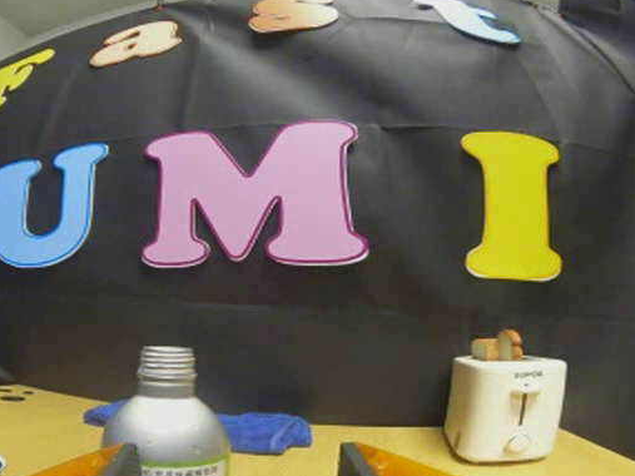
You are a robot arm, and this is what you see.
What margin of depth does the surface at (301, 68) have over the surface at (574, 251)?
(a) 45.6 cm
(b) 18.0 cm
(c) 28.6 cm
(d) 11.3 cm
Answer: (d)
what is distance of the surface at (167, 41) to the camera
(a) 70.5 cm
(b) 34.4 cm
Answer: (a)
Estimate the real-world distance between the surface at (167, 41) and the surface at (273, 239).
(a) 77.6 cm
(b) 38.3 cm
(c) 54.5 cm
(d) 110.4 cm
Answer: (c)
